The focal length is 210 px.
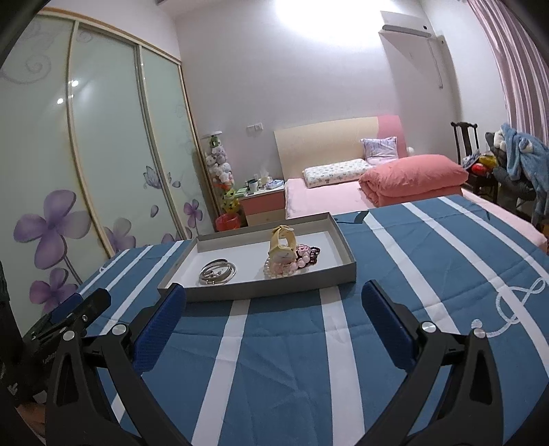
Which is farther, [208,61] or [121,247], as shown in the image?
[208,61]

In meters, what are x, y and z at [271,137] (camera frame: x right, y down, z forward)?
(-0.026, -0.947, 2.214)

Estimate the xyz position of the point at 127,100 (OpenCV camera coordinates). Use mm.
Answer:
(-1114, -931, 1113)

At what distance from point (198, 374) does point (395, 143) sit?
2.532m

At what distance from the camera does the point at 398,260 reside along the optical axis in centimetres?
30.2

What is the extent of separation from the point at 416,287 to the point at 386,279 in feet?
0.162

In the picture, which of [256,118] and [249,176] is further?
[249,176]

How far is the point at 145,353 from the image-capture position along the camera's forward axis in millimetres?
61

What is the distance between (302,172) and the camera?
2.194m

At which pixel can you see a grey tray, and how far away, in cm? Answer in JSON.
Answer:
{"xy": [275, 285], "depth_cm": 29.2}

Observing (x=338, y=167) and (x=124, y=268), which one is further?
(x=338, y=167)

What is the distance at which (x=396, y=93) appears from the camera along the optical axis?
1867mm

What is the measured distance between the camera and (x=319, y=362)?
0.186m

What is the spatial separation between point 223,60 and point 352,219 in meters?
2.461

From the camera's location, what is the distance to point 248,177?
94.42 inches

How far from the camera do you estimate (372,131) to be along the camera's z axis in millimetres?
2020

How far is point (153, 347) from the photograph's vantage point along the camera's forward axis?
67 mm

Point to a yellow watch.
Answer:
[282,244]

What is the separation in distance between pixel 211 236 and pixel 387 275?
1.295 ft
